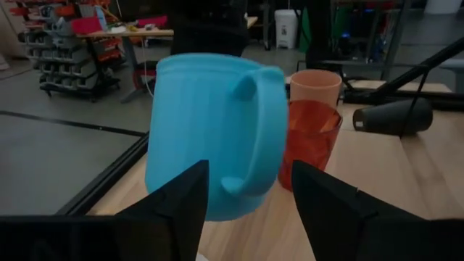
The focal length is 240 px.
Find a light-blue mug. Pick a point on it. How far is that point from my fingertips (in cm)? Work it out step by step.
Where the fingertips would meet: pixel (255, 173), depth ~ 11.0 cm
Light-blue mug: pixel (220, 116), depth ~ 11.7 cm
Forward = object depth - fingertip depth = 11.7 - 11.0 = 0.7 cm
Right of the fingertips ~ -1.7 cm
Down from the fingertips ~ -2.7 cm
Distance = sqrt(forward**2 + right**2 + down**2) = sqrt(0.7**2 + (-1.7)**2 + (-2.7)**2) = 3.3 cm
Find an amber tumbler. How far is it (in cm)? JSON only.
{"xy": [315, 119], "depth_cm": 33.7}
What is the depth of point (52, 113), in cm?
276.8
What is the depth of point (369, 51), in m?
3.070
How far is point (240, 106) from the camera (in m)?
0.116
